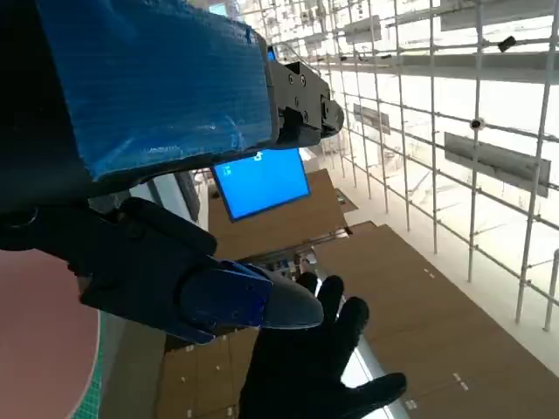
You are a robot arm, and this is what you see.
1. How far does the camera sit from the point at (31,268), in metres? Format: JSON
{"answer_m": 0.284}
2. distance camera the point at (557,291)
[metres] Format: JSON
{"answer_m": 2.664}
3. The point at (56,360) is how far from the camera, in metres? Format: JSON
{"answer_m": 0.267}
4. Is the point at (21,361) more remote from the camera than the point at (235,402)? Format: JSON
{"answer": false}
